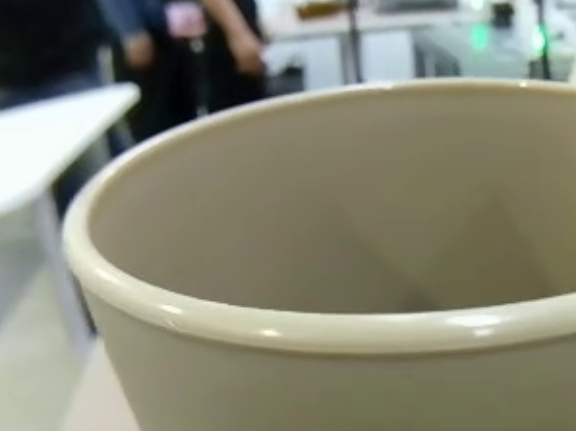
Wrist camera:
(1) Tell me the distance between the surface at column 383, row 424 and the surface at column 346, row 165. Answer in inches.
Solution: Approx. 2.6 in
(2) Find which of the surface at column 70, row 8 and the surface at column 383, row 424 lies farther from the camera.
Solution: The surface at column 70, row 8
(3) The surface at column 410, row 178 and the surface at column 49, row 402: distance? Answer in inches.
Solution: Approx. 74.5 in
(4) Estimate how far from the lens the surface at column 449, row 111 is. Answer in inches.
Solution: Approx. 4.4 in
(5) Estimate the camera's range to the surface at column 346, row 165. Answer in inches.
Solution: Approx. 4.5 in
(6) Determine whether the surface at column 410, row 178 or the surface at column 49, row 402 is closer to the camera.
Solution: The surface at column 410, row 178
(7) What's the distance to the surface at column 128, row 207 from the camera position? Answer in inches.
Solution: Approx. 3.5 in
